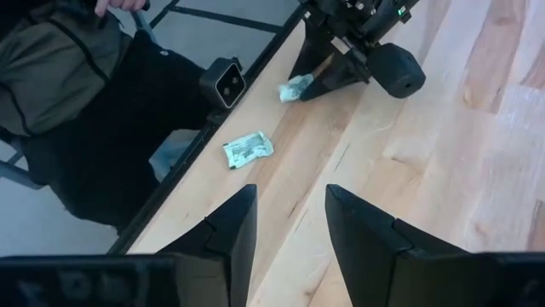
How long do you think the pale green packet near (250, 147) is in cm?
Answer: 5.2 cm
